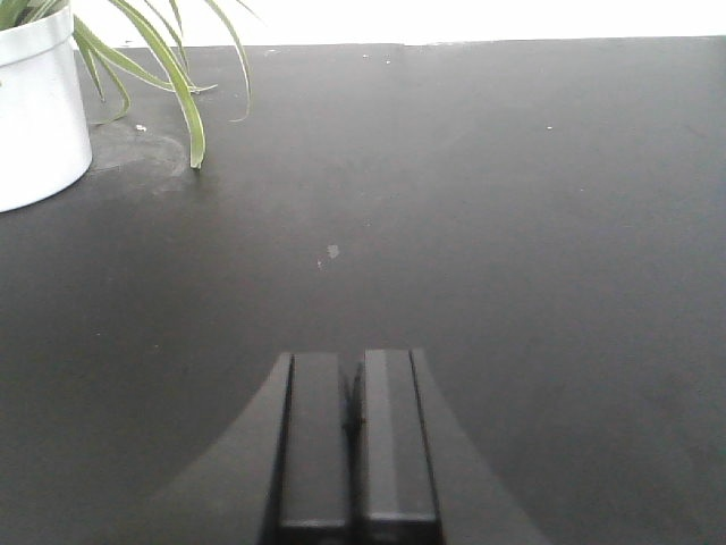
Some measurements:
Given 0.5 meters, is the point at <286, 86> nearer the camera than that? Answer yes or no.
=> no
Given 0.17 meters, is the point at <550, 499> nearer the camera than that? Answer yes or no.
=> no
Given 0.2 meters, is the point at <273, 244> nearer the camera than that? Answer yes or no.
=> no
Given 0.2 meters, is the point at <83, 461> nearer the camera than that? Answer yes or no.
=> no
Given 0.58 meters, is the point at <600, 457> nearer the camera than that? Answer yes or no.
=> yes
